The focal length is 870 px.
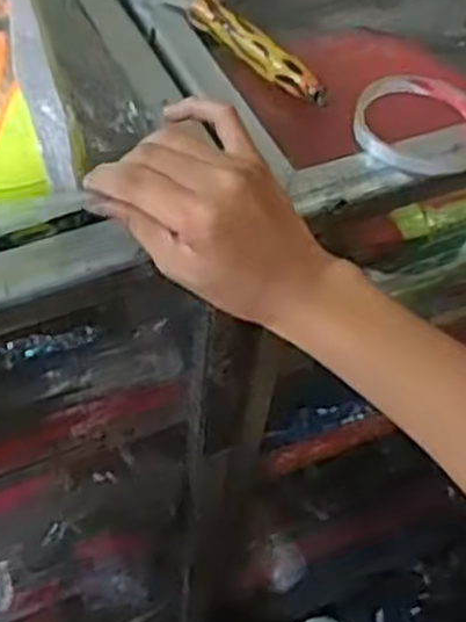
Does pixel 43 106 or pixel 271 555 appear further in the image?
pixel 271 555

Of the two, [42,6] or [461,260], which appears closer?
[42,6]

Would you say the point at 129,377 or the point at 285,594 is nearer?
the point at 129,377

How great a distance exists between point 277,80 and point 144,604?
576 millimetres

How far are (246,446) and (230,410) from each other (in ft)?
0.305

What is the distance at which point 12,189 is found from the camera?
1.424 ft

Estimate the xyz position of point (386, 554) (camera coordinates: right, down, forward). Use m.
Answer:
(0.213, 0.336, 1.273)

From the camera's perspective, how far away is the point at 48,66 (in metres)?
0.442

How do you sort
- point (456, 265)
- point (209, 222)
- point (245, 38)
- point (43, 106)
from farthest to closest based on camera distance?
point (456, 265) > point (245, 38) > point (43, 106) > point (209, 222)

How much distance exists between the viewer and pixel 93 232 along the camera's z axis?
1.572 ft

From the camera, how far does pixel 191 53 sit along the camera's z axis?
59.2 cm

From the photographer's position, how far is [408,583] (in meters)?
1.251

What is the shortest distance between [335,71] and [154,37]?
0.337 meters

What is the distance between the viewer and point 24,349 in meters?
0.521

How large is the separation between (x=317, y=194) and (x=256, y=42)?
4.84 inches

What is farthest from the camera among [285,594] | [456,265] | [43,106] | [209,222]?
[285,594]

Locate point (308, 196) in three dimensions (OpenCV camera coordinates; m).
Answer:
(0.046, -0.070, 0.531)

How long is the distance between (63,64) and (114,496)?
0.411 meters

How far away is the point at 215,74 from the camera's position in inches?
22.96

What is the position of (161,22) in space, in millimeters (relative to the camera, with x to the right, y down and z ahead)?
(-51, -207, 610)

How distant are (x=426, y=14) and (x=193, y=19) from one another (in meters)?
1.322

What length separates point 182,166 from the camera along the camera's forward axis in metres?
0.400

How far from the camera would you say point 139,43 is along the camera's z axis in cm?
57.3
